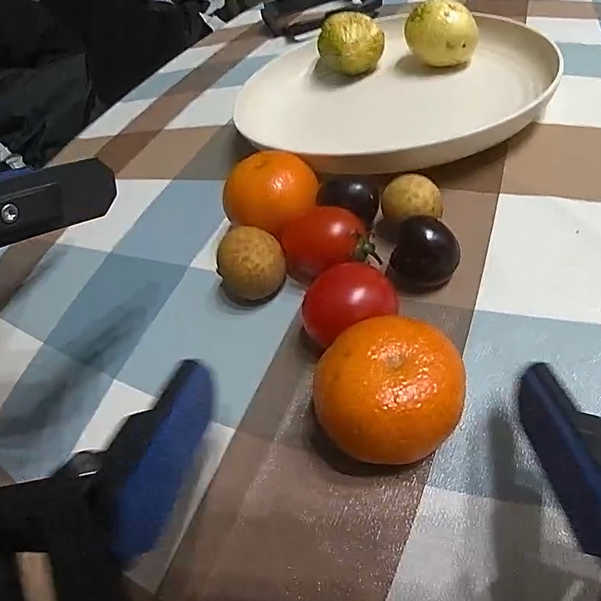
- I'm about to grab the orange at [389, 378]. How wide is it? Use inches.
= 1.5
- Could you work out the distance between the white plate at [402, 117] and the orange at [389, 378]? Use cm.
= 18.4
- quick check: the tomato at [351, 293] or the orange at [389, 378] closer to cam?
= orange
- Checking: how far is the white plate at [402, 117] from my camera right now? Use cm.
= 26.0
